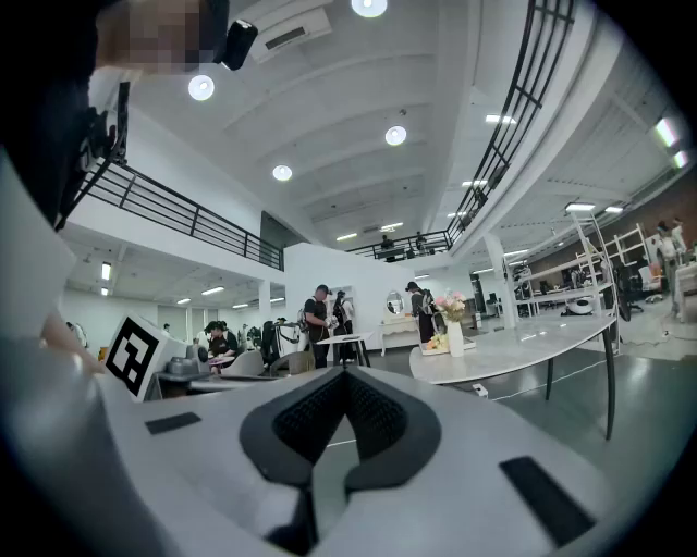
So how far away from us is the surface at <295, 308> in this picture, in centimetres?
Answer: approximately 474.9 cm
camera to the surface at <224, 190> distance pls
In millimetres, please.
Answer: approximately 3658 mm
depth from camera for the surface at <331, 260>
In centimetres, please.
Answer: approximately 456.4 cm
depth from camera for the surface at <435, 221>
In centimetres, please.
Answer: approximately 758.3 cm
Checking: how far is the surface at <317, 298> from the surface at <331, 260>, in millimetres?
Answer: approximately 2188 mm
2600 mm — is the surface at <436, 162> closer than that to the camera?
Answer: no
